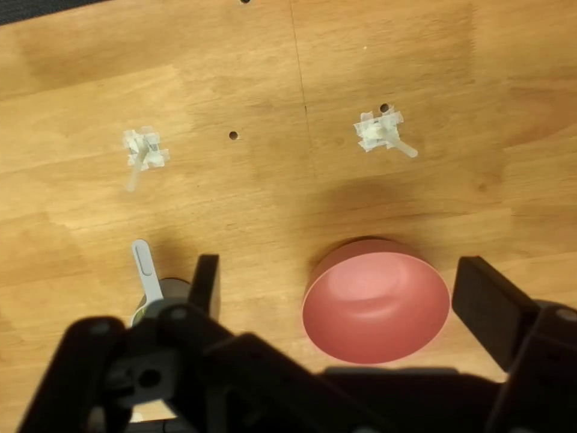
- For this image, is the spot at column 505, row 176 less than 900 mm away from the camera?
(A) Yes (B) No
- A
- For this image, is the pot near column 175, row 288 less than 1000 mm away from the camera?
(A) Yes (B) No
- A
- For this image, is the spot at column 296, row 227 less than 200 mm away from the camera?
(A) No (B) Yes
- A
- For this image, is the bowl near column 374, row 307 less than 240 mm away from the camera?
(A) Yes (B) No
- B
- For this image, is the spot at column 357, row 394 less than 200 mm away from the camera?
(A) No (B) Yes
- B
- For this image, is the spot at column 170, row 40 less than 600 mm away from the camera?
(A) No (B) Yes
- B
